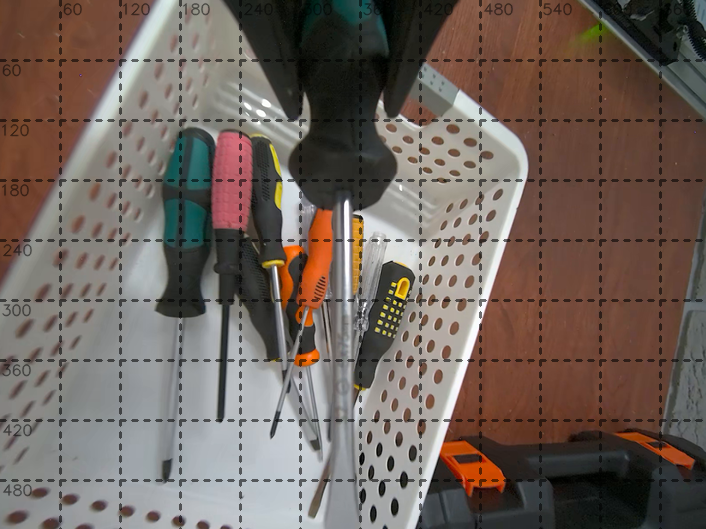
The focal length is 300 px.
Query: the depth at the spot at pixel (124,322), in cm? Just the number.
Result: 18.2
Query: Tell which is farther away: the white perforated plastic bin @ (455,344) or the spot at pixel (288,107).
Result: white perforated plastic bin @ (455,344)
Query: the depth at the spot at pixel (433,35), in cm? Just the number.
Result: 5.6
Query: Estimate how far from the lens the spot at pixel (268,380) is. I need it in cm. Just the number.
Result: 21.1
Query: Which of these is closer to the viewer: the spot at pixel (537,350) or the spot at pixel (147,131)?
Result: spot at pixel (147,131)
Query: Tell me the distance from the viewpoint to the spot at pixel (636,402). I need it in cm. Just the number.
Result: 36.4
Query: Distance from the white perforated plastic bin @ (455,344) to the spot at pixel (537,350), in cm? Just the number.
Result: 18.2
